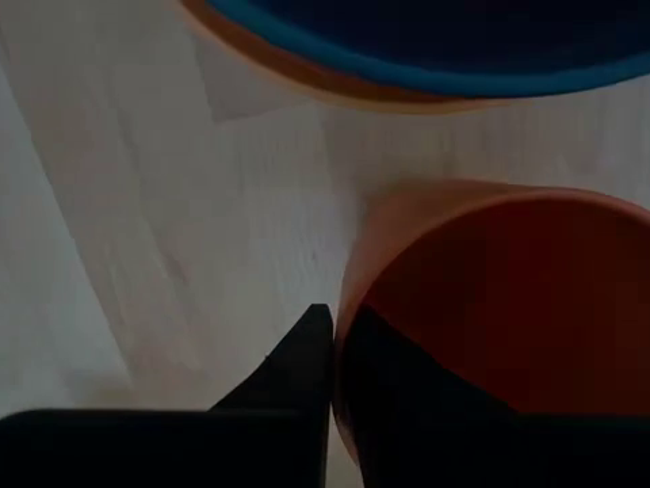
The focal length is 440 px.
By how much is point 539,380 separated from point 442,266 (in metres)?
0.05

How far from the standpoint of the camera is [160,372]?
23.6cm

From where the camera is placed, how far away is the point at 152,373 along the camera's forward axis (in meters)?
0.24

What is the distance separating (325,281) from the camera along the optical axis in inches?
8.22

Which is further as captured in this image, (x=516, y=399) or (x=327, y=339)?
(x=516, y=399)

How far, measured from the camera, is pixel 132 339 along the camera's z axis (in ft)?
0.75

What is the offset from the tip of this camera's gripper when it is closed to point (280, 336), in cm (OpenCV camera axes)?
(-2.5, 2.8, 11.2)

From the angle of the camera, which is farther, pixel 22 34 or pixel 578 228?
pixel 22 34

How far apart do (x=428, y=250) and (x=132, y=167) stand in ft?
0.44

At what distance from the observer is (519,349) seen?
0.15 m

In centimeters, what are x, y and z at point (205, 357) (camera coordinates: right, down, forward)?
(-6.4, 6.0, 23.0)

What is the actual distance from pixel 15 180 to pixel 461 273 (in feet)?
0.68

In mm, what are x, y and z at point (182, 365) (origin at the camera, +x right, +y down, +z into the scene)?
(-77, 66, 233)

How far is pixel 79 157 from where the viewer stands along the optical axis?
196 millimetres

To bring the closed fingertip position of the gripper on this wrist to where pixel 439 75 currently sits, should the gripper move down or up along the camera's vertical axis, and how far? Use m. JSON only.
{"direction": "up", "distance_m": 0.048}

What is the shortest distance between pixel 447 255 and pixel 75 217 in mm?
172

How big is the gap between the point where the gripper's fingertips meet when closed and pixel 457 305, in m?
0.07

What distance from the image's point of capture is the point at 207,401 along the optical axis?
0.789 feet

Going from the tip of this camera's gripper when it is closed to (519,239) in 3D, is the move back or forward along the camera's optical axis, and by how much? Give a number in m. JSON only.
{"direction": "forward", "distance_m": 0.036}

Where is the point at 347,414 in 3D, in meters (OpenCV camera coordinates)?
(0.005, 0.037, 0.096)

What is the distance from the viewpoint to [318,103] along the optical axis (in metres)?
0.18

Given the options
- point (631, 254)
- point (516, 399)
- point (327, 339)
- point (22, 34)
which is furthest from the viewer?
point (22, 34)

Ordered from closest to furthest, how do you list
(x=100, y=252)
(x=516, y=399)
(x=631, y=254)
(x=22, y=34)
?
(x=631, y=254), (x=516, y=399), (x=22, y=34), (x=100, y=252)

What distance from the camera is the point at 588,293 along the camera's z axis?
0.13 meters

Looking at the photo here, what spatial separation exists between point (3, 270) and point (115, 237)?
7.1cm

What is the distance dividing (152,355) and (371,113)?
0.17m

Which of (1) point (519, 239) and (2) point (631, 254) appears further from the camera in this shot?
(1) point (519, 239)
